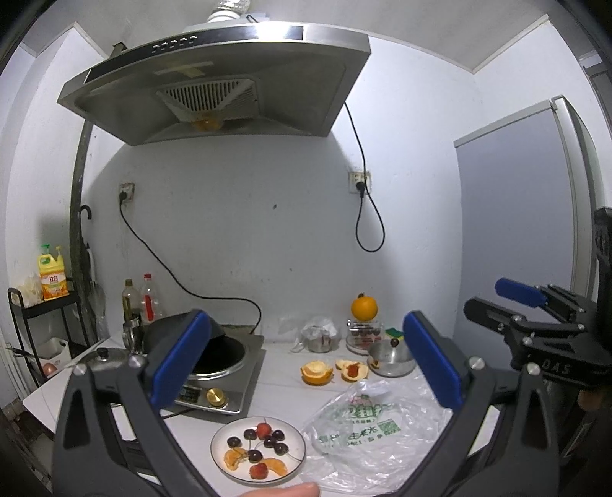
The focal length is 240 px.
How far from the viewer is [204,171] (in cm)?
83.7

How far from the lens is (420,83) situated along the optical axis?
915mm

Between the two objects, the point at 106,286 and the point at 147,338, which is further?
the point at 106,286

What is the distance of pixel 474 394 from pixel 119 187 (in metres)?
1.201

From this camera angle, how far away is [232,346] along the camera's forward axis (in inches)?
25.45

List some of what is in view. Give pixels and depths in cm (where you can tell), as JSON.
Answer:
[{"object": "fridge", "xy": [536, 213]}, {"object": "small steel pot", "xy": [389, 359], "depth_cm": 61.4}, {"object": "range hood", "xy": [217, 84], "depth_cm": 54.6}, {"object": "whole orange", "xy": [363, 307], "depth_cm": 76.3}, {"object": "white plate", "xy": [294, 464]}, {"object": "dark wok", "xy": [167, 328]}]

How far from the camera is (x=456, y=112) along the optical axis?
3.095 feet

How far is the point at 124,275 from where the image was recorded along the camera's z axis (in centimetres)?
80.8

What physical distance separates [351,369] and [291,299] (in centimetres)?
36.5

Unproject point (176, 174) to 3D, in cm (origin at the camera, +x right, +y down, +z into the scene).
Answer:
(-52.2, -29.6, 82.5)

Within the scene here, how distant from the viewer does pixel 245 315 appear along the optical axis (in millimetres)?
872

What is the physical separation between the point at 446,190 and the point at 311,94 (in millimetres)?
769

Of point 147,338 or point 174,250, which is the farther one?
point 174,250

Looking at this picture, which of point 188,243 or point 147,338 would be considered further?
point 188,243

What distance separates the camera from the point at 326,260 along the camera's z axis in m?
0.896

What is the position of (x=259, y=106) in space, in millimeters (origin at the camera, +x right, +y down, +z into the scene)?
(-162, -502, 722)

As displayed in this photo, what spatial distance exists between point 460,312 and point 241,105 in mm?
1103

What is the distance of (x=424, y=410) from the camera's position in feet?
1.301
